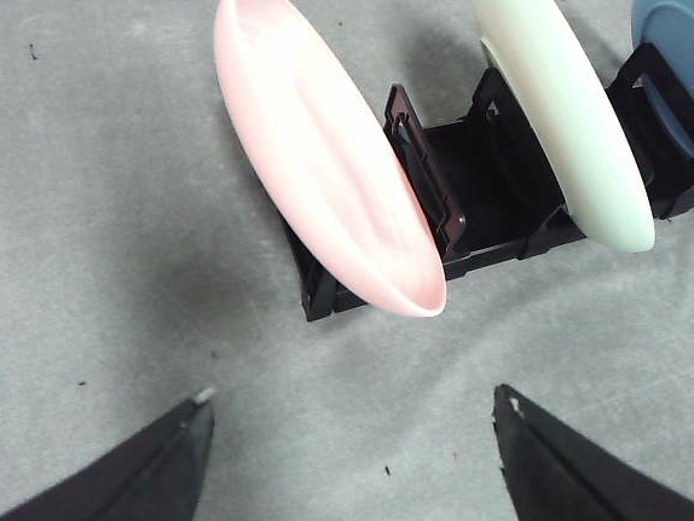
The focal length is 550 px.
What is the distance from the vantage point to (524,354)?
1.194 ft

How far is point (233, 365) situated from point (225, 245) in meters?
0.08

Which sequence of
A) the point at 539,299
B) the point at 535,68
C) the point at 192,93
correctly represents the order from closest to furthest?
the point at 535,68 < the point at 539,299 < the point at 192,93

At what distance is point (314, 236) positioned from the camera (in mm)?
219

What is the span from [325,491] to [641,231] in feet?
0.72

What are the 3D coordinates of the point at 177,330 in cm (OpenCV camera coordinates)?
(-10.4, 4.3, 33.6)

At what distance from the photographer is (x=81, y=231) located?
1.165 feet

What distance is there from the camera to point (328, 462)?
0.32 meters

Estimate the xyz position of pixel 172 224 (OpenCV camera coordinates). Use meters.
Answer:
(-0.116, -0.024, 0.367)

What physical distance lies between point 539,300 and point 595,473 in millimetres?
317

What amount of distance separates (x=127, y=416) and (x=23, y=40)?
0.29 metres

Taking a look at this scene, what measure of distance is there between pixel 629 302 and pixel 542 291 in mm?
65

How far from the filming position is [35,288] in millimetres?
335

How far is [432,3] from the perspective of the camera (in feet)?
1.64

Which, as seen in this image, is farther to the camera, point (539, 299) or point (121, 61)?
point (121, 61)

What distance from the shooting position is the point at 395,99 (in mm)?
361

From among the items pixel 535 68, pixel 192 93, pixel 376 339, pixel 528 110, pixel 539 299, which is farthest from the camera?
pixel 192 93

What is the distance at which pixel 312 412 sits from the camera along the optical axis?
328 millimetres

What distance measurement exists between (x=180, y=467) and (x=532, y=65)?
9.36 inches

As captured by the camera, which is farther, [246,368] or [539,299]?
[539,299]

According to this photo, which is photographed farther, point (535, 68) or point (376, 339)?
point (376, 339)

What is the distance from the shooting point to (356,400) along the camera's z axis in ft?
1.10

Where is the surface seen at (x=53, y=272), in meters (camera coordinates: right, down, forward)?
(-0.179, 0.008, 0.341)
